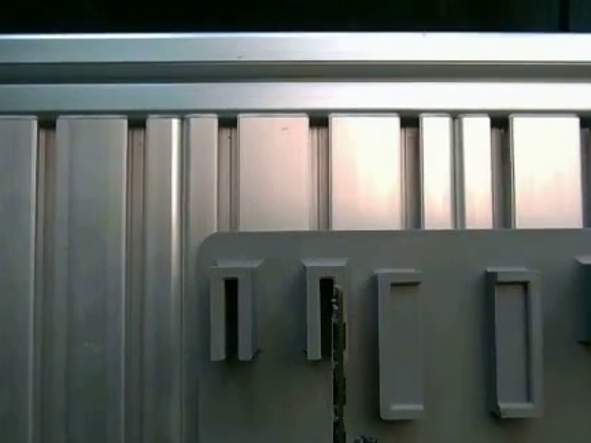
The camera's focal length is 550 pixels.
> How much distance separates the camera from the surface at (91, 361) (inches)? A rough figure will do.
9
> How far from the camera would you say the surface at (561, 198) is (inches)? A rough figure will do.
9
> Say the depth of the surface at (432, 59). Use inches. A rough figure will do.
9
> Say which is nearer to the lens: the surface at (510, 439) or the surface at (170, 28).
surface at (510, 439)
> Could you estimate how far the surface at (510, 283) is from the camera (inches)? A rough figure will do.
8
> distance camera the surface at (464, 213)
Use inches. A rough figure will do.
9
